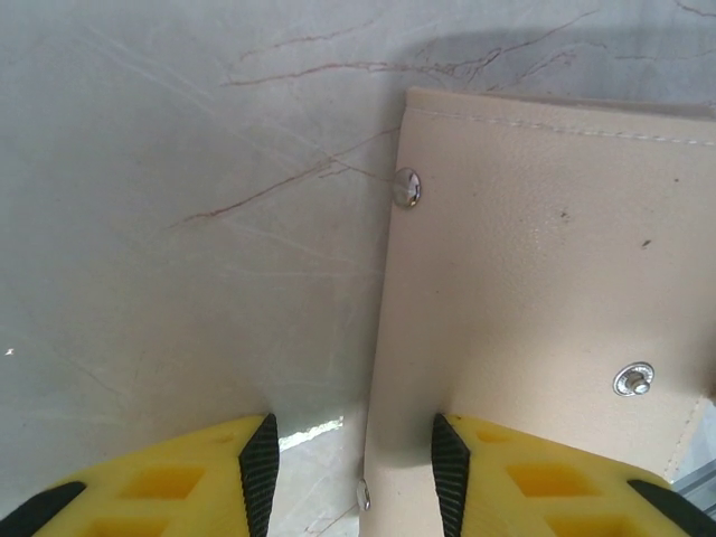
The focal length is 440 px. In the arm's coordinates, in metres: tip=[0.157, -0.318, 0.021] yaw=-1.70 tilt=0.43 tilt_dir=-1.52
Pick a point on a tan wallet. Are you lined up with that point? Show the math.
Tan wallet: pixel (553, 252)
Where the gripper would land: (343, 417)
Gap right in the picture ≈ 0.032 m
Gap up in the picture ≈ 0.040 m
Picture right, in the arm's axes = (cos(yaw), sin(yaw)) = (cos(-1.70), sin(-1.70)) = (-0.129, -0.992)
Picture up, in the arm's axes = (-sin(yaw), cos(yaw)) = (0.992, -0.129)
Move = gap right × picture right + gap up × picture up = 0.032 × (-0.129, -0.992) + 0.040 × (0.992, -0.129) = (0.036, -0.037) m
Goal = tip + move = (0.157, -0.318) + (0.036, -0.037) = (0.193, -0.355) m
Length of the move = √(0.036² + (-0.037)²) = 0.052 m
Lined up (within 0.02 m)? 0.052 ≥ 0.02, so no
